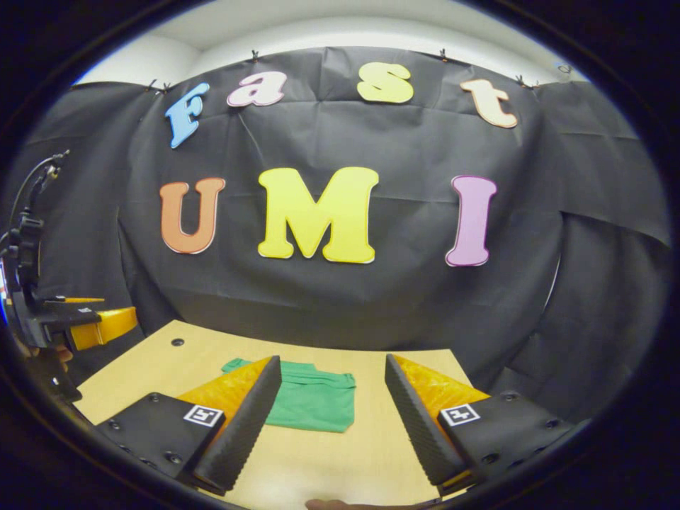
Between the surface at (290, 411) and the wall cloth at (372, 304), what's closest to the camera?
The surface at (290, 411)
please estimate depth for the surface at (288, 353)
Approximately 69.3 cm
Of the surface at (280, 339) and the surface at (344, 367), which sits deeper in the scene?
The surface at (280, 339)
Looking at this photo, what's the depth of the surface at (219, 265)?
Approximately 70.2 cm
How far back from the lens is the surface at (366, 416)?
Approximately 42.0 cm
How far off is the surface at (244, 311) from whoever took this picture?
Approximately 71.6 cm
